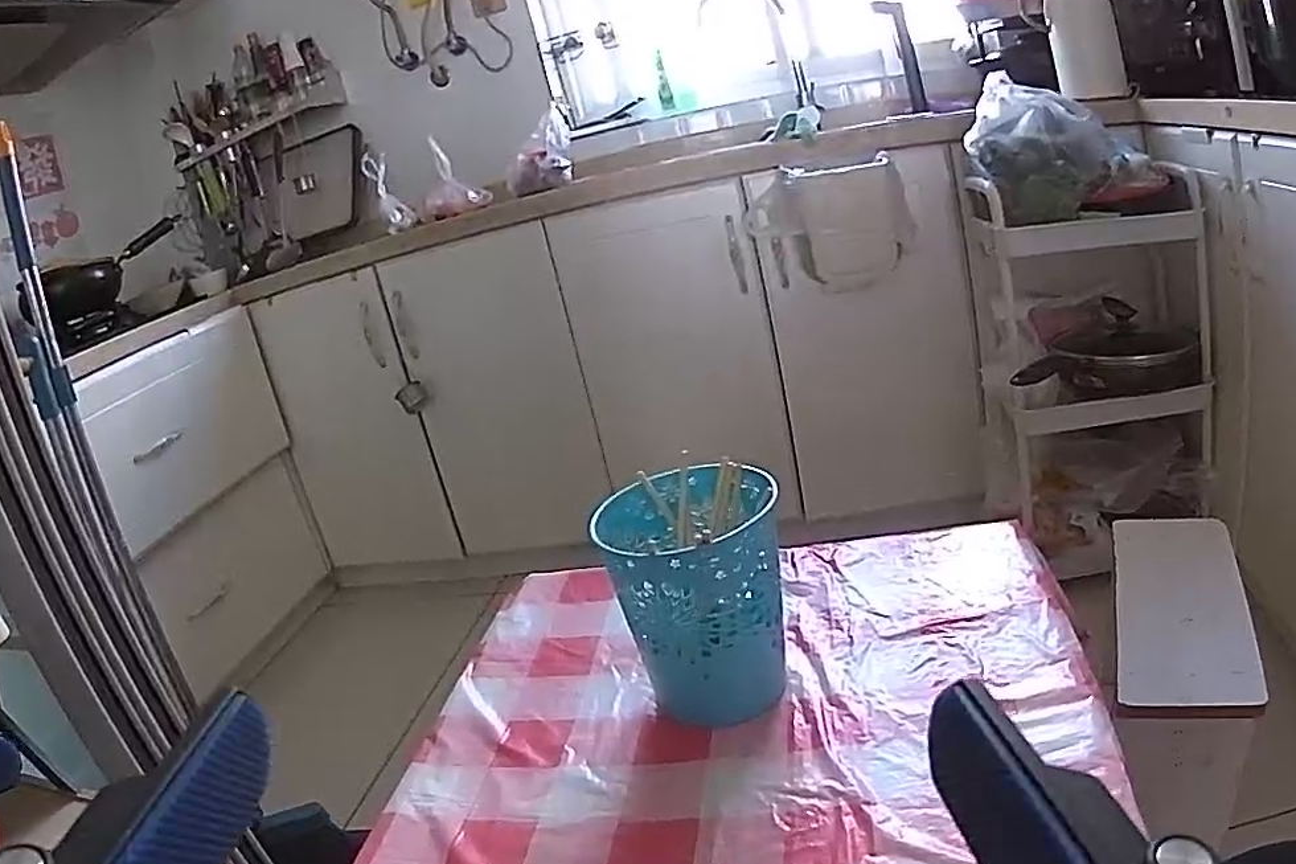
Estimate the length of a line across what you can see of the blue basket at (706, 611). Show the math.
Actual size ≈ 10.9 cm
Opposite edges: (624, 614), (781, 589)
Size in the image = √((781 − 624)² + (614 − 589)²) = 159 px
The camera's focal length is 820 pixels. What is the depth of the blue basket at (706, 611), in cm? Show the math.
Depth = focal length × actual size / size in the image = 820 × 10.9 / 159 = 56.2 cm
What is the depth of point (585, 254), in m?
1.461
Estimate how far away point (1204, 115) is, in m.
0.858
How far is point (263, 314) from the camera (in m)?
1.660
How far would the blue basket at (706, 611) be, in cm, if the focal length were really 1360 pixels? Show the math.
Depth = focal length × actual size / size in the image = 1360 × 10.9 / 159 = 93.2 cm
